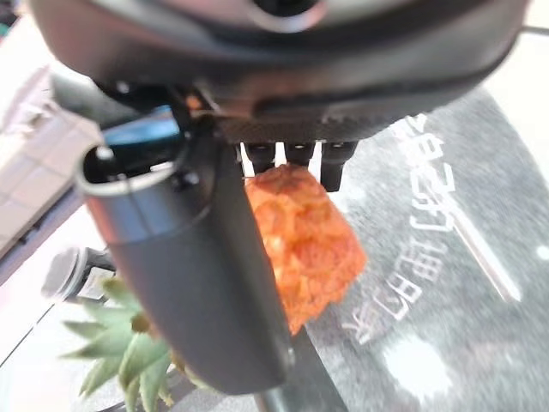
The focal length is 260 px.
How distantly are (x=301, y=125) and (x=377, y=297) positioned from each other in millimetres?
142

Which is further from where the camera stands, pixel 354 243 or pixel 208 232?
pixel 354 243

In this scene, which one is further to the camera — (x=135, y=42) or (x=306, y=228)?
(x=306, y=228)

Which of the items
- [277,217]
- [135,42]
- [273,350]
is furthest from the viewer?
[277,217]

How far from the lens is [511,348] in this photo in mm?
124

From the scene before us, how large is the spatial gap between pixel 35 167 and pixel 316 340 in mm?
1289

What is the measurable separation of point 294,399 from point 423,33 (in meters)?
0.13

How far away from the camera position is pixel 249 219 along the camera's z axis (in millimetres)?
66

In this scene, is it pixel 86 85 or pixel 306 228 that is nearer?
pixel 86 85

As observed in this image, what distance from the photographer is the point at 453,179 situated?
0.17 m

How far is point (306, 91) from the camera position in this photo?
0.161ft

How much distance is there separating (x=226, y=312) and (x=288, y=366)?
3.9 cm

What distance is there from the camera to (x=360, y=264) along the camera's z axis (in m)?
0.12

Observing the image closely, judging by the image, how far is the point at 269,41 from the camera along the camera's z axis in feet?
0.13

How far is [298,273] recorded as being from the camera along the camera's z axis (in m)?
0.10

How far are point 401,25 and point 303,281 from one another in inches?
3.37

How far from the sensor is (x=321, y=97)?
0.05 metres

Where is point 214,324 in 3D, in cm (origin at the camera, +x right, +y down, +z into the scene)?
(-1.4, 2.6, 6.1)

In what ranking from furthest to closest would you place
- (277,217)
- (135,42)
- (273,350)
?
1. (277,217)
2. (273,350)
3. (135,42)

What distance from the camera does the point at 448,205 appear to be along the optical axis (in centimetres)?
16.4

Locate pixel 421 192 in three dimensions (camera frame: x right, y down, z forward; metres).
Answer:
(0.101, -0.014, 0.177)

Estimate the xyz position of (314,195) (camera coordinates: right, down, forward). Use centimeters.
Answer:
(1.8, -0.8, 11.4)

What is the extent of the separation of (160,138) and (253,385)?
72 mm
